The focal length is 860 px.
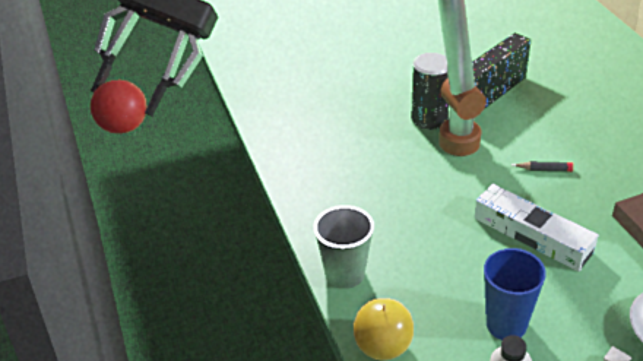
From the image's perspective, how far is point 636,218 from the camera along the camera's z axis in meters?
1.244

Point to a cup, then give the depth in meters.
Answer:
(515, 278), 1.128 meters

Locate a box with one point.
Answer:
[501,66]

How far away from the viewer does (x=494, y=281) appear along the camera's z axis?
1127mm

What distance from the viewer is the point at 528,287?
112.0 centimetres

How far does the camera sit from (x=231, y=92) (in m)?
1.578

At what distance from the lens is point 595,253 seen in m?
1.235

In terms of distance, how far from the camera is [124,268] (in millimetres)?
2456

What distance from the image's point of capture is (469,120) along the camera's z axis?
138.5cm

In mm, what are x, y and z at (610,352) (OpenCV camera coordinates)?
(368, 221, 1074)

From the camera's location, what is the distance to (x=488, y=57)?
1.486 metres
